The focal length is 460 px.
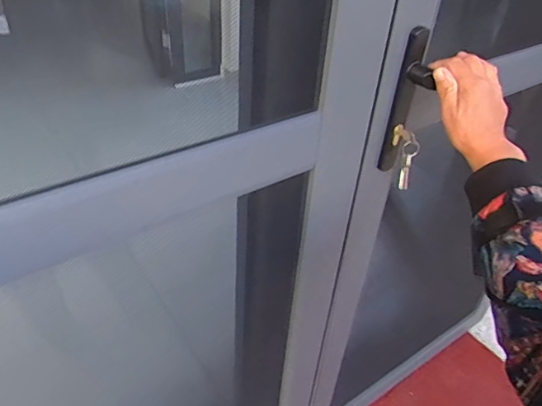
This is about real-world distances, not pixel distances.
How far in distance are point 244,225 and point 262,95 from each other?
26.2 centimetres

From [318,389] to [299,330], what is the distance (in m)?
0.216

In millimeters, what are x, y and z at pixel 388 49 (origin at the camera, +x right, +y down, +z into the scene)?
(145, -190, 576)

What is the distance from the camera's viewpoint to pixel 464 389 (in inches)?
57.43

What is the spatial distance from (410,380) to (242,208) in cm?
98.6

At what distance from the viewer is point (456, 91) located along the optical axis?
1.808 ft

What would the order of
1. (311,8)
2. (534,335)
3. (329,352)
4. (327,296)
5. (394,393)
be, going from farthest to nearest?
(394,393) > (329,352) > (327,296) > (311,8) > (534,335)

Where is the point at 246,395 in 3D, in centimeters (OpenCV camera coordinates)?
(-6.0, 46.8, 112.9)

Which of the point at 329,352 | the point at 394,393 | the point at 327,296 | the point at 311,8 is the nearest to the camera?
the point at 311,8

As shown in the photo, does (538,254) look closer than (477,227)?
Yes

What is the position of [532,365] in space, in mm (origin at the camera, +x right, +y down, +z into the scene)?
(233, 145, 414)

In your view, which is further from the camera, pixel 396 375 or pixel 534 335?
pixel 396 375

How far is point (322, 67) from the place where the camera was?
1.791 feet

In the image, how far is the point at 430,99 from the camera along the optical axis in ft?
1.930

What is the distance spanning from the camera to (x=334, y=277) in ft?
2.926

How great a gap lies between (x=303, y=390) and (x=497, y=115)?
2.650 feet

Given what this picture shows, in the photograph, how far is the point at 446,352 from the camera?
1531mm

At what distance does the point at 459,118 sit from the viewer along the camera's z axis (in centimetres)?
53.7

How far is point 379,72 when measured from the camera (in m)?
0.609

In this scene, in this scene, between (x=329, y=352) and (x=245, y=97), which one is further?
(x=329, y=352)

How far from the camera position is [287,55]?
0.581 meters

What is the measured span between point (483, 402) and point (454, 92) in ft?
4.049

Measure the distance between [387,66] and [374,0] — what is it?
0.081 m
